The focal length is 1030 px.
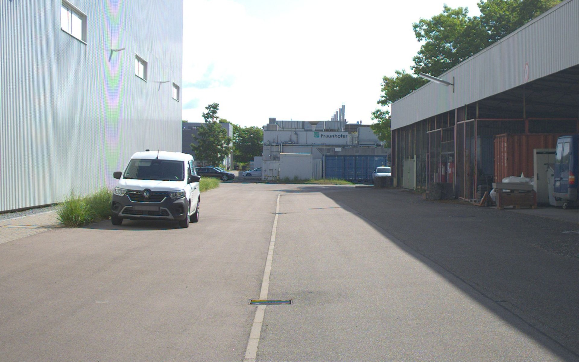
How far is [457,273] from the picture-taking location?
14.4 metres

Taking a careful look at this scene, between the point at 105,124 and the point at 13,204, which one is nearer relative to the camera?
the point at 13,204

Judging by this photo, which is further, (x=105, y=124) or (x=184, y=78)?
(x=184, y=78)

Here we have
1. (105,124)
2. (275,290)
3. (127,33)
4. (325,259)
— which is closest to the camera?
(275,290)

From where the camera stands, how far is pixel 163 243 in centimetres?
1953

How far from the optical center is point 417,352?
28.0 feet

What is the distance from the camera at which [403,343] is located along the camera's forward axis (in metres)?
9.05

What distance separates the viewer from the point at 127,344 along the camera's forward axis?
8.88m

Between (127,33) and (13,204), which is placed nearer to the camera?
(13,204)

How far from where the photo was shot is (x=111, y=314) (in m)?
10.5

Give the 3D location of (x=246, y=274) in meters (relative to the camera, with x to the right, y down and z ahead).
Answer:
(-0.59, 1.40, 14.88)

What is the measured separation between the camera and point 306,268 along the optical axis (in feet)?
51.9

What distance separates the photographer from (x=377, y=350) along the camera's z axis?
8629 mm

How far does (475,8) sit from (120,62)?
43.9m

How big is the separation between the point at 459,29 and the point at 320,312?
6709 cm

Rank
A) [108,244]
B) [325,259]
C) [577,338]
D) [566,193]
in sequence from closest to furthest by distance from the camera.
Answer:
[577,338], [325,259], [108,244], [566,193]

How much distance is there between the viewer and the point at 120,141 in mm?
41968

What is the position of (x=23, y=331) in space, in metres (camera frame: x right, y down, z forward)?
(-2.38, 1.38, 9.31)

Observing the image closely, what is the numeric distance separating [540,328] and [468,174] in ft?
113

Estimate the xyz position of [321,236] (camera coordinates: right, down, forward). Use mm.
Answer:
(732, 1262, 22309)

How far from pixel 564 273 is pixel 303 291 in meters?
3.75

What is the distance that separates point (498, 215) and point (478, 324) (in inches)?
784

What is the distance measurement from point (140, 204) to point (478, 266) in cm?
1050
